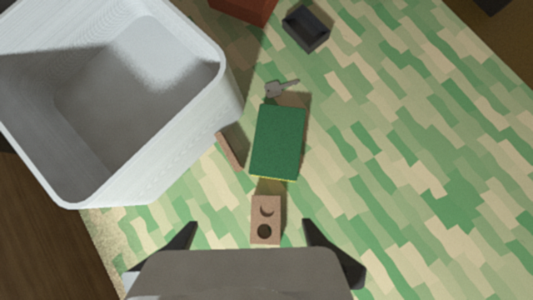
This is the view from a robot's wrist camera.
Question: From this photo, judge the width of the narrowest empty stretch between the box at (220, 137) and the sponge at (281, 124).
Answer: ~11 millimeters

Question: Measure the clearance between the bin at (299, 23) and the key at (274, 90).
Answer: ~49 millimeters

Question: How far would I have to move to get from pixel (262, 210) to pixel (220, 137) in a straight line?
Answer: ~122 millimeters

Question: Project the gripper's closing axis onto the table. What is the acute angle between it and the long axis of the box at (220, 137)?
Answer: ~61 deg

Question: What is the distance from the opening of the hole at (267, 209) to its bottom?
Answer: ~4 millimeters

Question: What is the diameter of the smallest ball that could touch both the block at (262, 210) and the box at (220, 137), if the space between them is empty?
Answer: ~41 millimeters

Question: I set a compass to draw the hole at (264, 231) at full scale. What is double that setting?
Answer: ~21 millimeters

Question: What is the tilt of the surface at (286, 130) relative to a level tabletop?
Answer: ~0 deg

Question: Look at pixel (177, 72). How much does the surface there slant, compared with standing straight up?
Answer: ~90 deg

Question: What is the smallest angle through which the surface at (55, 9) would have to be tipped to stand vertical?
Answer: ~0 deg

